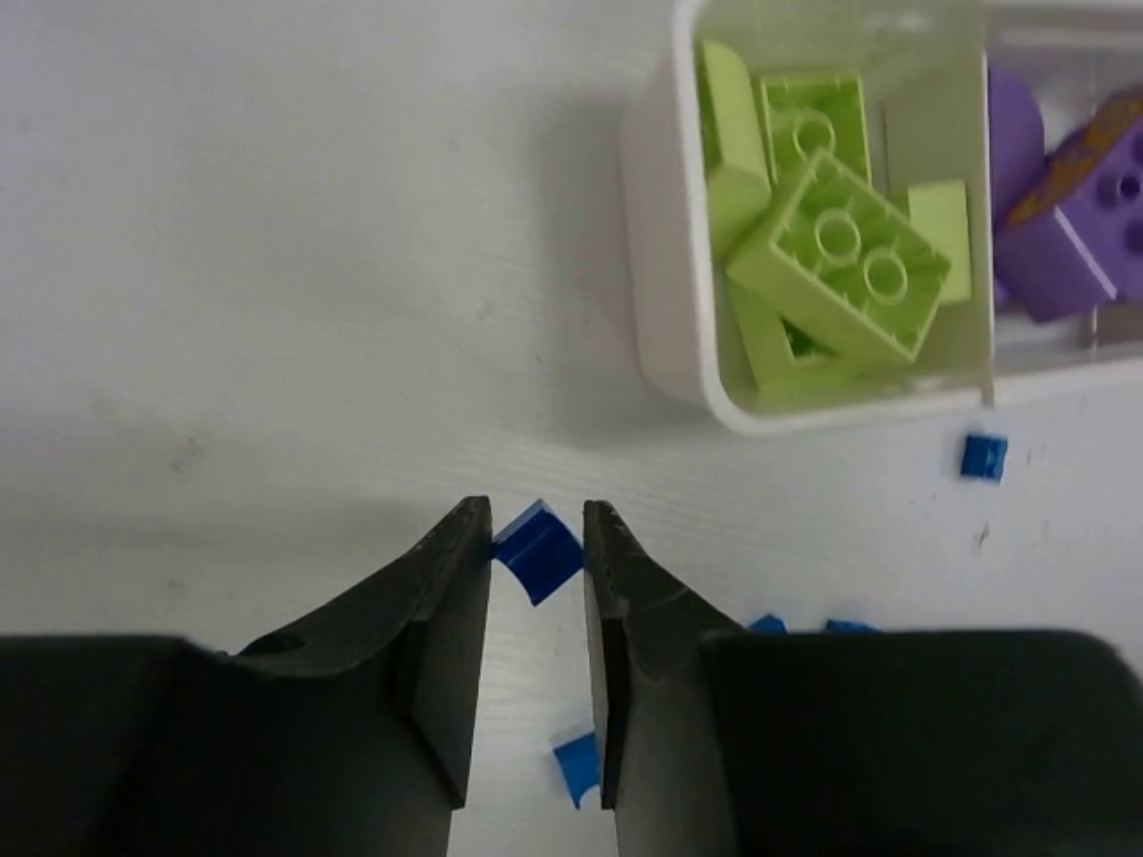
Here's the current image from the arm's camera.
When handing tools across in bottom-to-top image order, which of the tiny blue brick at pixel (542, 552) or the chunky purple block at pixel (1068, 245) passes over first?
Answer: The tiny blue brick.
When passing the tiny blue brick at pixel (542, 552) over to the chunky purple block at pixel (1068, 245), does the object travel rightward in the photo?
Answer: Yes.
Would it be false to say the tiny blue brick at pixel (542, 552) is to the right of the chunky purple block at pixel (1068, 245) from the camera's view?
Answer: Yes.
